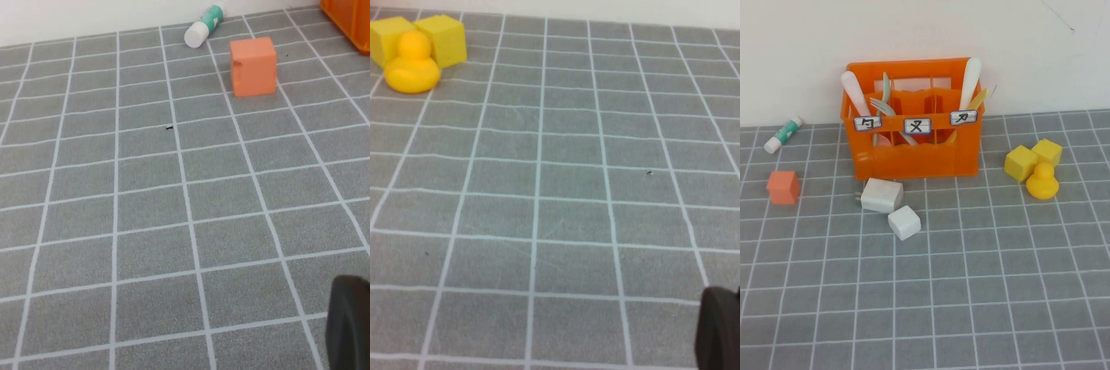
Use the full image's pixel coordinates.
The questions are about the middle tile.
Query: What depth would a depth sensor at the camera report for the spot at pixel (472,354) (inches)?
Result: That's 9.1 in.
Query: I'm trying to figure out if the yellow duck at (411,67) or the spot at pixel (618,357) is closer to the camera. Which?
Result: The spot at pixel (618,357) is nearer the lens.
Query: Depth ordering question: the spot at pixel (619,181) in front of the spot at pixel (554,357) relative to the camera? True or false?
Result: false
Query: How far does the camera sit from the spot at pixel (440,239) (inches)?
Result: Depth: 11.4 in.
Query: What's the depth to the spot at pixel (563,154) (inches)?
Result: It's about 14.6 in away.
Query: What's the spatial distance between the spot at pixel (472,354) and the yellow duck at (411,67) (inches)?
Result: Around 10.9 in.
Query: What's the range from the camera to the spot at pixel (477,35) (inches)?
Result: The spot at pixel (477,35) sits about 20.9 in away.
